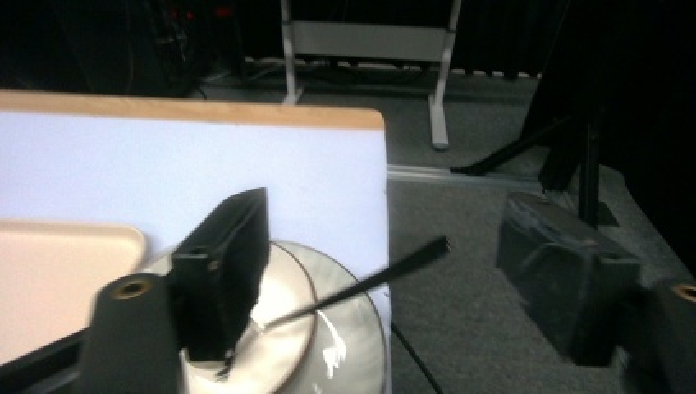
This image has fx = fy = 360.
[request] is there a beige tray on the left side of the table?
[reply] yes, there is
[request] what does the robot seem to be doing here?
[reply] it seems to be handling tableware at the corner of a table.
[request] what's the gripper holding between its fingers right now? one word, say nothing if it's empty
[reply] nothing
[request] What depth would a depth sensor at the camera report for the spot at x=361, y=155 in meters? Roughly is fine. Tell me briefly.
[reply] Depth: 0.44m.
[request] Need depth of the spot at x=343, y=258 from the camera. In meters, please. Roughly is fine. Tell me briefly.
[reply] 0.31m or so.
[request] What's the depth to the spot at x=366, y=286 in meters? Roughly is fine. Tell me briefly.
[reply] Estimated at 0.17m.
[request] Is it the case that the spot at x=209, y=265 lies farther from the camera than the spot at x=352, y=86?
[reply] No
